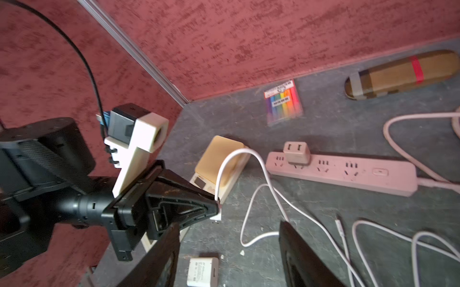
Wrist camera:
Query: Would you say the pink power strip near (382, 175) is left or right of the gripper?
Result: right
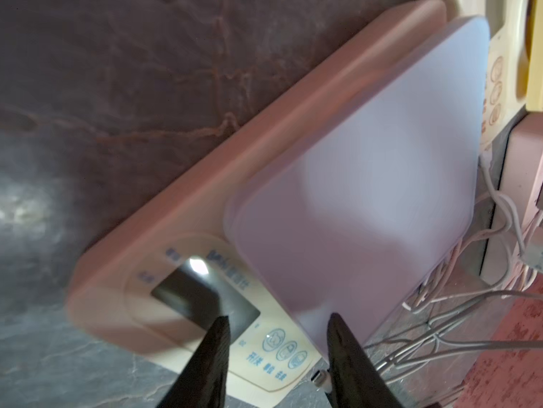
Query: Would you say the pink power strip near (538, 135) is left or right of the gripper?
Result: right
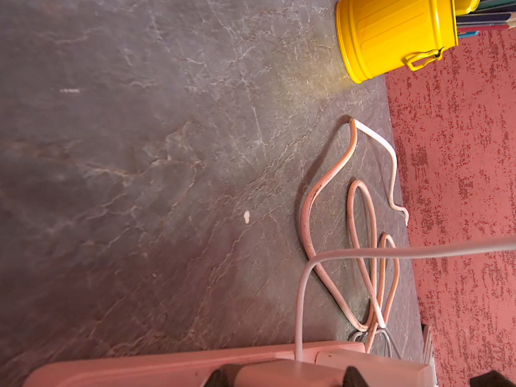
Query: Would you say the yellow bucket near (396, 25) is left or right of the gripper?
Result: right
